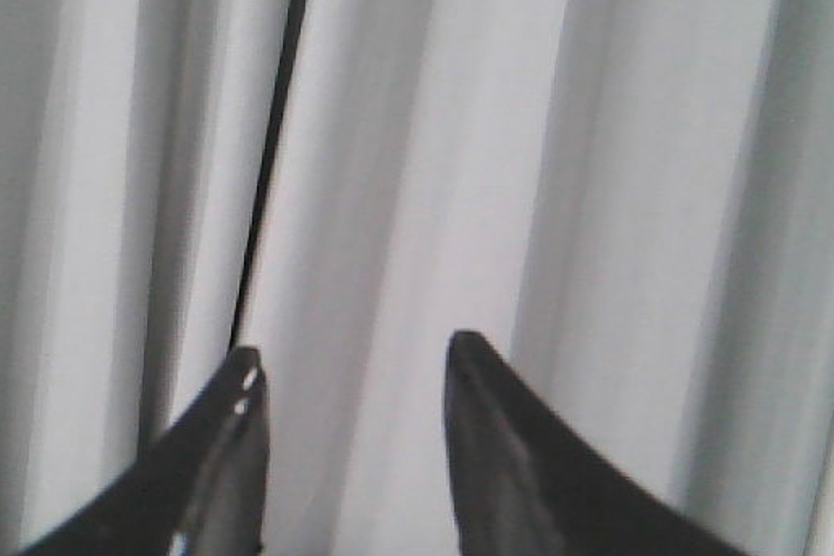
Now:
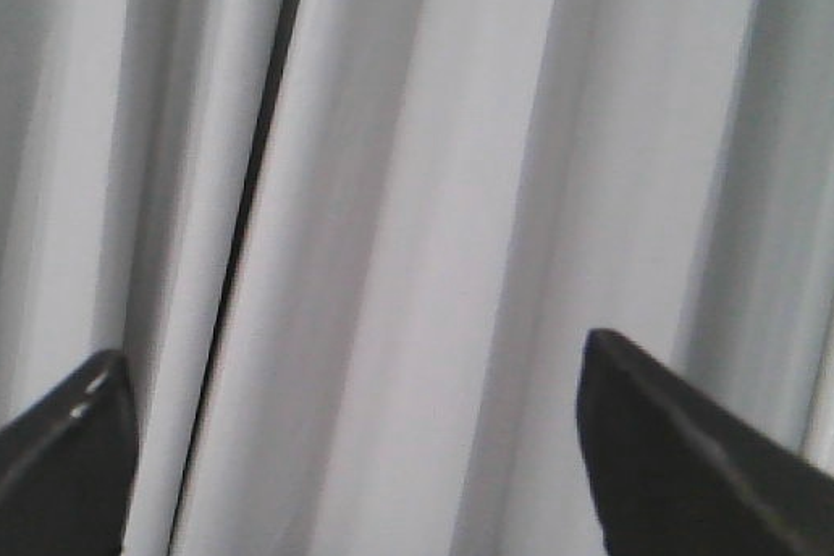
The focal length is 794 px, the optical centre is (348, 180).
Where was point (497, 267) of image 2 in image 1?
[518, 251]
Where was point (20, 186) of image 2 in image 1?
[36, 177]
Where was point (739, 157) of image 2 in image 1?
[766, 135]
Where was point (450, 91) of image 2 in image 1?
[467, 72]
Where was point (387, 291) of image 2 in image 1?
[406, 278]
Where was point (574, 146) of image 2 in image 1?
[595, 127]
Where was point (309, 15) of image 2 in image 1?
out of view
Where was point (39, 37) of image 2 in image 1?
[52, 27]
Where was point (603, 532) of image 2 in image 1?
on the gripper
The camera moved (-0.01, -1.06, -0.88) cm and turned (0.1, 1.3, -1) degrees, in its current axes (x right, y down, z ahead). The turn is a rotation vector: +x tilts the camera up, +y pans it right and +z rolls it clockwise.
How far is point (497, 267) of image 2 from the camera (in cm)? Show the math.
In image 1: (518, 251)
Lens distortion: small
With the camera's turn undone = (518, 251) rotated by (-0.1, -1.3, 1) degrees = (498, 255)
Parallax in y = 255 − 267 = -12 px
Pixels from centre = 255 − 180 = 75 px
Depth = (focal length × move down − pixels from centre × move ahead) / parallax = (794 × (-1.06) − 75 × (-0.88)) / (-12) = (-841.64 − (-66)) / (-12) = -775.64 / (-12) = 64.6 cm
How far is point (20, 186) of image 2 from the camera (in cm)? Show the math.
In image 1: (36, 177)
Lens distortion: small
With the camera's turn undone = (36, 177) rotated by (-0.1, -1.3, 1) degrees = (15, 173)
Parallax in y = 173 − 186 = -13 px
Pixels from centre = 173 − 180 = -7 px
Depth = (focal length × move down − pixels from centre × move ahead) / parallax = (794 × (-1.06) − (-7) × (-0.88)) / (-13) = (-841.64 − 6.16) / (-13) = -847.8 / (-13) = 65.2 cm
